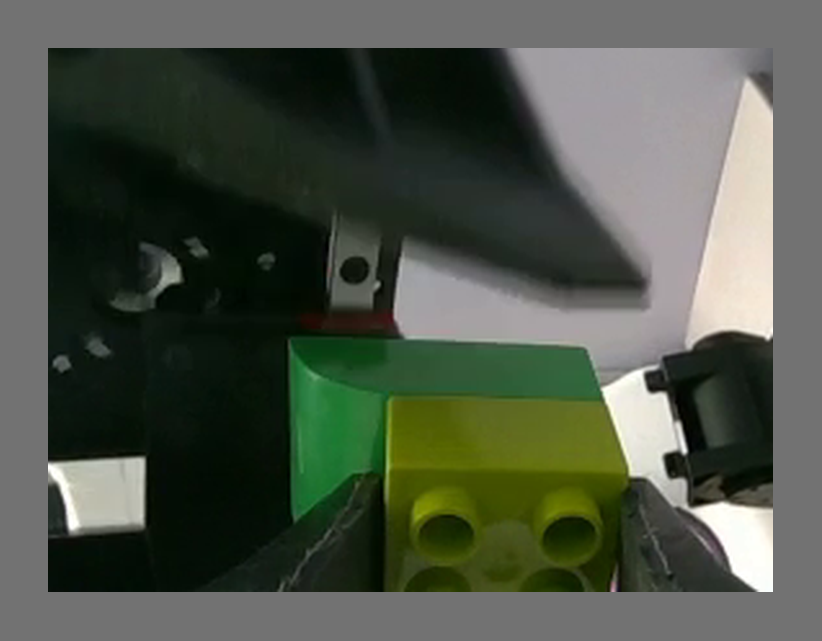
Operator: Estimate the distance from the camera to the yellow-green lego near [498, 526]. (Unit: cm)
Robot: 13
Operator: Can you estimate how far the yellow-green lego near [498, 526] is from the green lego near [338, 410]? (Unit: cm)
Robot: 4
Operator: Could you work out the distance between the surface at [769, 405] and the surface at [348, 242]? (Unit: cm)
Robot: 36
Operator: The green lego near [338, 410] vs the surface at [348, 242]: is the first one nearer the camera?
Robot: yes
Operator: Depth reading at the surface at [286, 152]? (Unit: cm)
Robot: 13
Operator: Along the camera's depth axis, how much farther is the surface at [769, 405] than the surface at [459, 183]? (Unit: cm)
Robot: 37
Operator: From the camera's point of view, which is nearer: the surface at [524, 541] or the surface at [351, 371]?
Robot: surface at [524, 541]
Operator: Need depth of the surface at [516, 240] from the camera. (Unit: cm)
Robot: 12
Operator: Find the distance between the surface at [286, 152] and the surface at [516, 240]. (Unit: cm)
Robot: 3
